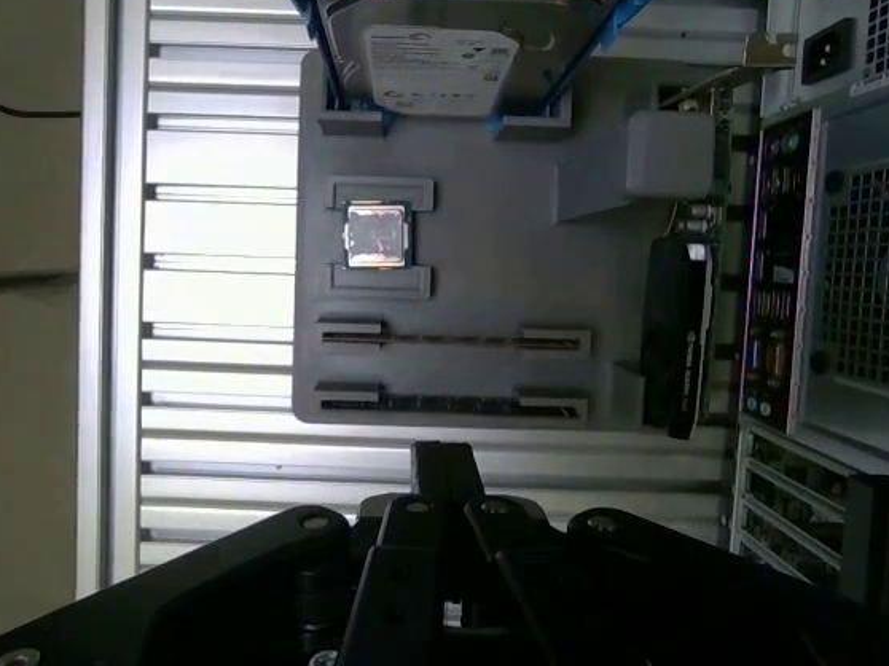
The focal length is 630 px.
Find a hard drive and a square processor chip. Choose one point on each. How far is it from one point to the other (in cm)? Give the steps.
Hard drive: at (469, 35), depth ≈ 22.9 cm
Square processor chip: at (376, 236), depth ≈ 33.5 cm
Gap across the image ≈ 7.4 cm
Depth gap = 33.5 - 22.9 = 10.6 cm
Straight-line distance = √(gap across the image² + depth gap²) = √(7.4² + 10.6²) = 12.9 cm
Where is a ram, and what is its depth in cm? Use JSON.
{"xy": [453, 403], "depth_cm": 34.9}
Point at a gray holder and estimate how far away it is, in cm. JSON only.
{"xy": [524, 254], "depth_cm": 34.6}
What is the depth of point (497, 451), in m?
0.360
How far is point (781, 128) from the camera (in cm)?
32.0
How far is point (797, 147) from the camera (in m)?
0.307
